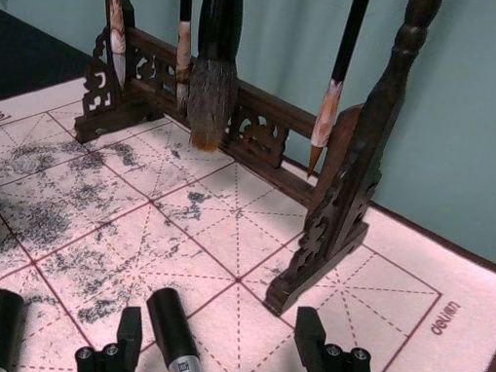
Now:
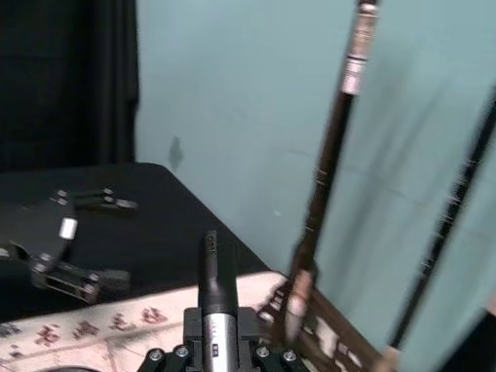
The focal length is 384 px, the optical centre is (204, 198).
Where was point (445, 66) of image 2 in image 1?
out of view
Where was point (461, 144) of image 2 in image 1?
out of view
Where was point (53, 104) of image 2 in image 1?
out of view
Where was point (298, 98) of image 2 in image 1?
out of view
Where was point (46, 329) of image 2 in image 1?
out of view
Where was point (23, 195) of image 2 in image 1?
out of view
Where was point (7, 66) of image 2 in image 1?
out of view
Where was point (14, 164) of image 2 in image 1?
out of view
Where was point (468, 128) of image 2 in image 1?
out of view
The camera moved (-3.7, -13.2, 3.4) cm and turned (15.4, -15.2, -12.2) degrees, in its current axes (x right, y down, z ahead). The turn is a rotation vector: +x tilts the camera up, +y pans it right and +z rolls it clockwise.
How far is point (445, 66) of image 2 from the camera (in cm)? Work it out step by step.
In image 1: out of view, so can't triangulate
Estimated depth: about 31.0 cm
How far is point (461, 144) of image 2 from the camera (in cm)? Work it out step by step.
In image 1: out of view, so can't triangulate
Estimated depth: about 30.7 cm
